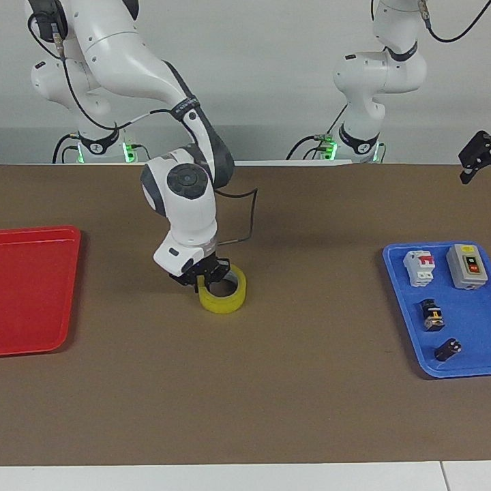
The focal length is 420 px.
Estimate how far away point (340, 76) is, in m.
1.13
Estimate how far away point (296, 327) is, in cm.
94.5
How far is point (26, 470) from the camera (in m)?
0.77
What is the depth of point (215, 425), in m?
0.82
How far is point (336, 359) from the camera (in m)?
0.90
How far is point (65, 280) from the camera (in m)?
0.98
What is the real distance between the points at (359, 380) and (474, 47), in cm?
148.5
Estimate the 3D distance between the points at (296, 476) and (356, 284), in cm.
45.0
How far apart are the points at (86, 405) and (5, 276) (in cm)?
39.0
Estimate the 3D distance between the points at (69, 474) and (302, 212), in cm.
80.4
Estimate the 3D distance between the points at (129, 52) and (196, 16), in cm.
91.8
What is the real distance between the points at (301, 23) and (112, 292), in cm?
120.9
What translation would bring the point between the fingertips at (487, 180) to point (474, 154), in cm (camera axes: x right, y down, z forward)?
-6.6, -3.0, -7.3
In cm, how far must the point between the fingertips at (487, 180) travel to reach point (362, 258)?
37.1
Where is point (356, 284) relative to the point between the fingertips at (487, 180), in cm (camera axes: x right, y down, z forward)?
-15.0, 21.0, 27.7
